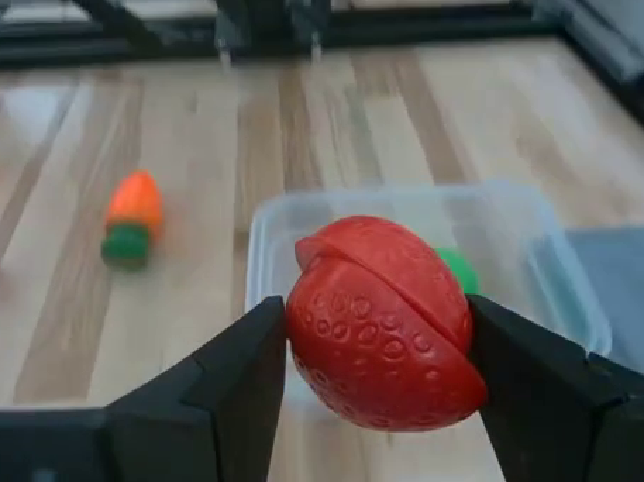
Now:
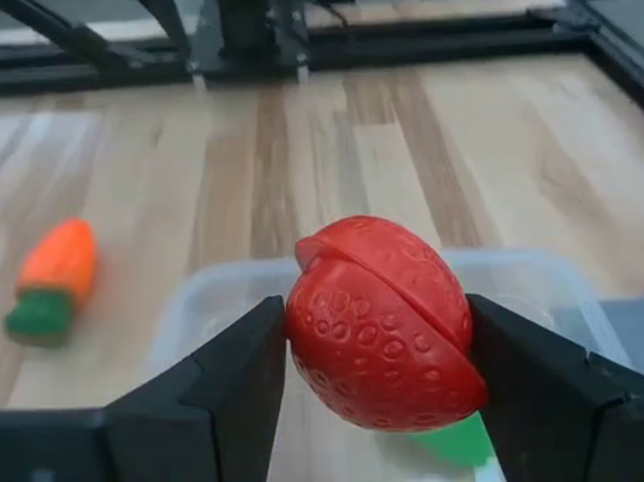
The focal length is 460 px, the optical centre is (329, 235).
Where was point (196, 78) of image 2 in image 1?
[223, 54]
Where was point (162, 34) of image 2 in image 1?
[185, 13]
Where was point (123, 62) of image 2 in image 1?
[157, 39]
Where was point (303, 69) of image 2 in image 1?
[317, 49]
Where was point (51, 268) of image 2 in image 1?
[134, 206]
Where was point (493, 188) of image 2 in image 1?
[480, 150]
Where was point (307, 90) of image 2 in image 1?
[321, 67]
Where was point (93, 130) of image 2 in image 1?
[135, 99]
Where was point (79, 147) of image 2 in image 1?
[125, 113]
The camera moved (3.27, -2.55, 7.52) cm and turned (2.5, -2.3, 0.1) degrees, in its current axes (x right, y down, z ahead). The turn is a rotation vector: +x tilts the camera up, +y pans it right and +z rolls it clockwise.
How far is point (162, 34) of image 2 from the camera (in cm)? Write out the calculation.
In image 1: (185, 13)
Lens distortion: small
Corrected for the turn = (185, 13) rotated by (-2.5, 2.3, -0.1) degrees = (207, 40)
Disparity in x = 207 − 162 = 45 px
Pixels from centre = 207 − 329 = -122 px
Depth = (focal length × move right − pixels from centre × move ahead) ÷ disparity = (460 × 3.27 − (-122) × 7.52) ÷ 45 = (1504.2 − (-917.44)) ÷ 45 = 2421.64 ÷ 45 = 53.8 cm
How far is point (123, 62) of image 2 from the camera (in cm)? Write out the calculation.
In image 1: (157, 39)
Lens distortion: small
Corrected for the turn = (157, 39) rotated by (-2.5, 2.3, -0.1) degrees = (180, 65)
Disparity in x = 180 − 123 = 57 px
Pixels from centre = 180 − 329 = -149 px
Depth = (focal length × move right − pixels from centre × move ahead) ÷ disparity = (460 × 3.27 − (-149) × 7.52) ÷ 57 = (1504.2 − (-1120.48)) ÷ 57 = 2624.68 ÷ 57 = 46.0 cm
